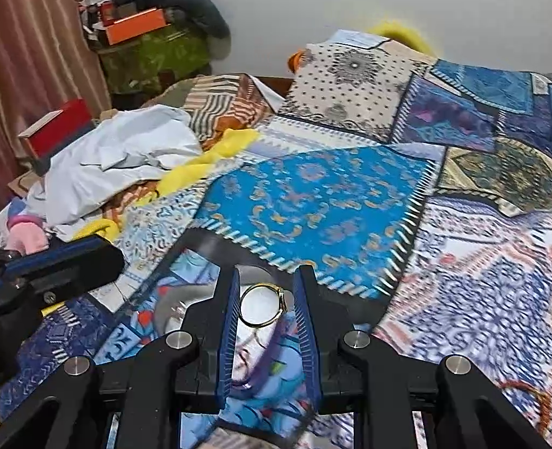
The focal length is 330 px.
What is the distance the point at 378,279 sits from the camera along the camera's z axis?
281 millimetres

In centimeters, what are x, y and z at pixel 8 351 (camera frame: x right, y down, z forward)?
(-7.9, 4.1, 7.1)

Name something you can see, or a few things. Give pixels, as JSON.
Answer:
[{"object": "gold bangle", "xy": [264, 306]}]

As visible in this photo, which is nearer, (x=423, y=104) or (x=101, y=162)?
(x=423, y=104)

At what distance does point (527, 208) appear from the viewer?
30.4cm

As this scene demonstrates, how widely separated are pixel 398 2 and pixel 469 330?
1387mm

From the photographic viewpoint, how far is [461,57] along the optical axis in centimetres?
112.4

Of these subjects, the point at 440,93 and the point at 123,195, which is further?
the point at 123,195

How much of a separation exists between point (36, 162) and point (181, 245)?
1.004 metres

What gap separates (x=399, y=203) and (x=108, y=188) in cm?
60.2

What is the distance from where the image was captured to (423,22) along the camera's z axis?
1.103 meters

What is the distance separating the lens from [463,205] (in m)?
0.306

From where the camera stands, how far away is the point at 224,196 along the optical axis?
35.3cm

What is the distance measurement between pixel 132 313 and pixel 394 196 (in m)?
0.288

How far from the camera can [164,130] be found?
889 millimetres

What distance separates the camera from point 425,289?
9.91 inches

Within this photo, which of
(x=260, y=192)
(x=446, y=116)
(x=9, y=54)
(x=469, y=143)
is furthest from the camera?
(x=9, y=54)

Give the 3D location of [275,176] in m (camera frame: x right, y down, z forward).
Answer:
(0.000, -0.054, 0.372)
